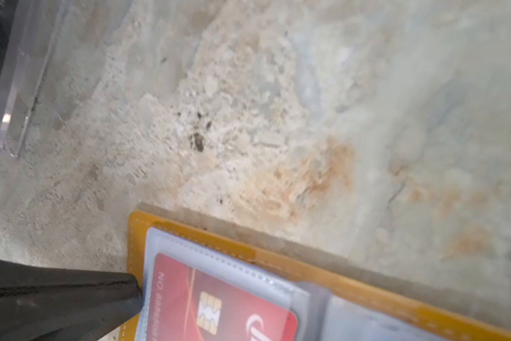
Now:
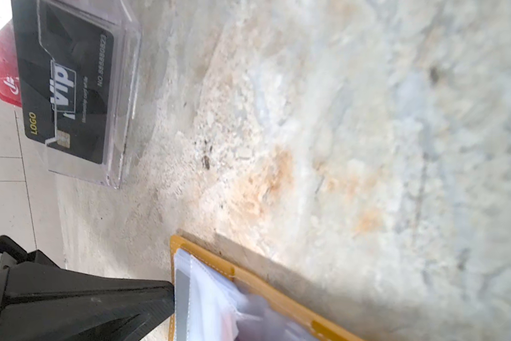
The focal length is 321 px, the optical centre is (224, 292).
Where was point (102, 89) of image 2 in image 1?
[4, 11]
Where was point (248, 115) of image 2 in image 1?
[283, 91]
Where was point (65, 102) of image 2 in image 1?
out of view
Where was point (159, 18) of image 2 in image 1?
out of view
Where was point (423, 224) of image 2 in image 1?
out of view
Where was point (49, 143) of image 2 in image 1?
out of view
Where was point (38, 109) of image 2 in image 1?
out of view
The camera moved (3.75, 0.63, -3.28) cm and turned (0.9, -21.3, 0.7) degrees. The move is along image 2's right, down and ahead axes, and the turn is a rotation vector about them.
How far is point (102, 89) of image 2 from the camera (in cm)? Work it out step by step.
In image 1: (4, 11)
Lens distortion: small, but non-square pixels can throw off triangulation
Depth by eye: about 20.4 cm
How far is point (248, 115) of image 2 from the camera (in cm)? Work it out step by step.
In image 1: (283, 91)
Lens distortion: small, but non-square pixels can throw off triangulation
Depth by eye: about 10.8 cm
